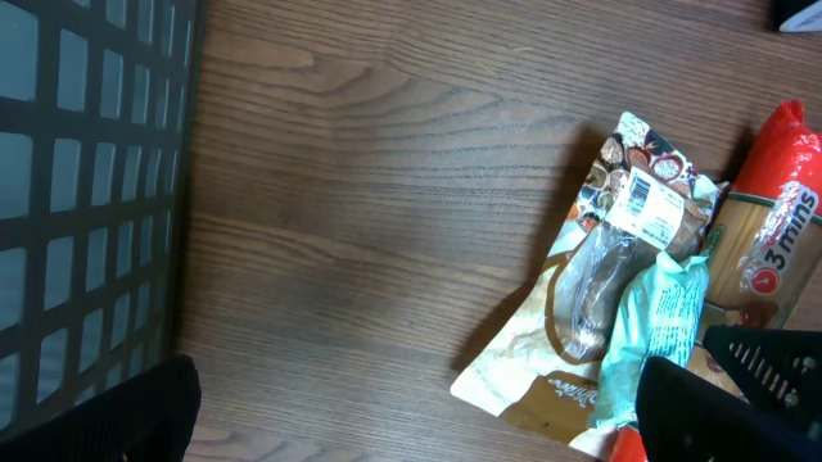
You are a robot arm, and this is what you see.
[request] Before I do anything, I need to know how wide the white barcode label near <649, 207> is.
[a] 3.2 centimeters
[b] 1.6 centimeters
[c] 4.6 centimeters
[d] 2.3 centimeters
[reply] c
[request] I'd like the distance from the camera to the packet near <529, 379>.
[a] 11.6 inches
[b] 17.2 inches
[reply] a
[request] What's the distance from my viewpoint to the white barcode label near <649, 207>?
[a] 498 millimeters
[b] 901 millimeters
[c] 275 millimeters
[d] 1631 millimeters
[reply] c
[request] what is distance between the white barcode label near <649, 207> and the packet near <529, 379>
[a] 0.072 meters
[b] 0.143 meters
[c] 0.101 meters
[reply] b
